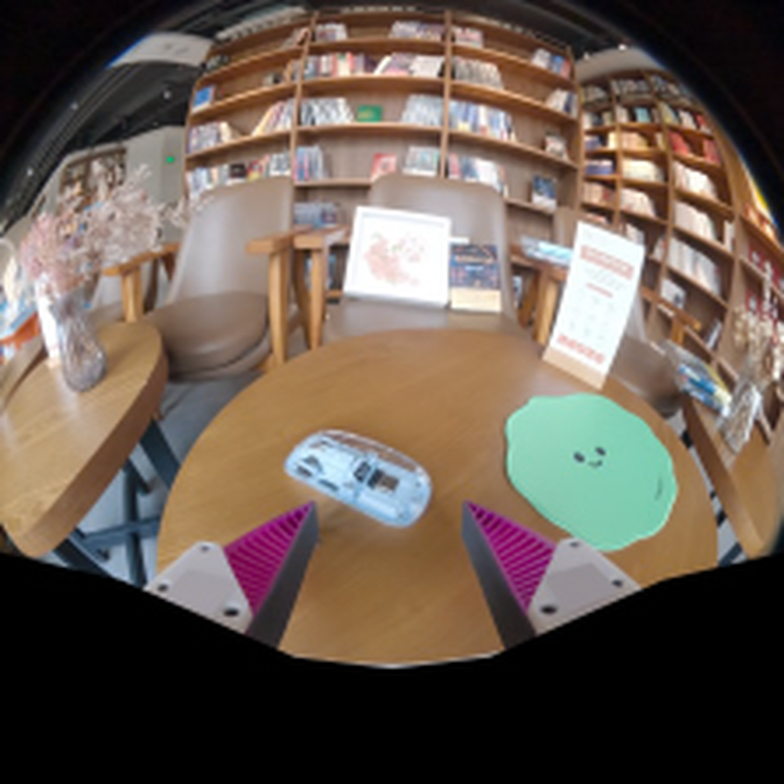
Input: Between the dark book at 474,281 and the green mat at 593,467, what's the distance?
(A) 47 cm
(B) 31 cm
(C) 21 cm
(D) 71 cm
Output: D
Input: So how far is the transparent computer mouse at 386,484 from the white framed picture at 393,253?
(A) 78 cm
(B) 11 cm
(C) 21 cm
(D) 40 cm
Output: A
